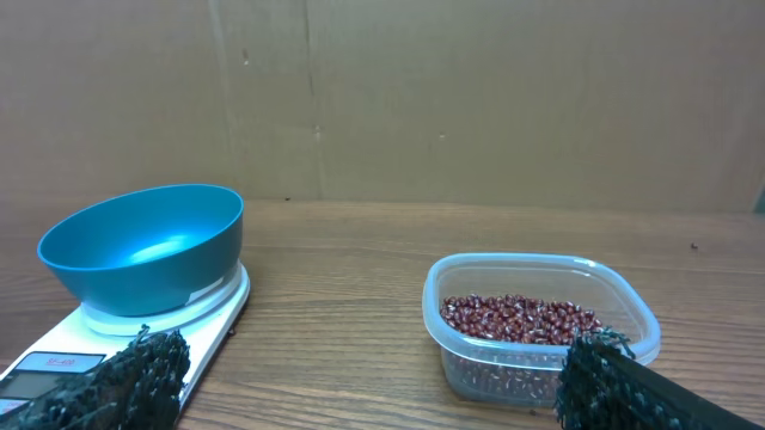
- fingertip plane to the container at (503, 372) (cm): 12
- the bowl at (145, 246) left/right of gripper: left
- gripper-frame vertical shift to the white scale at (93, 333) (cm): 16 down
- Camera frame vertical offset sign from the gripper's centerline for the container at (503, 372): down
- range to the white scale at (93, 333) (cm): 34
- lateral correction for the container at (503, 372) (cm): 8 right
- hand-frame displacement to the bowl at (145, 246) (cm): 26 left, 14 down and 29 forward
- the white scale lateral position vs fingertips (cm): 25 left
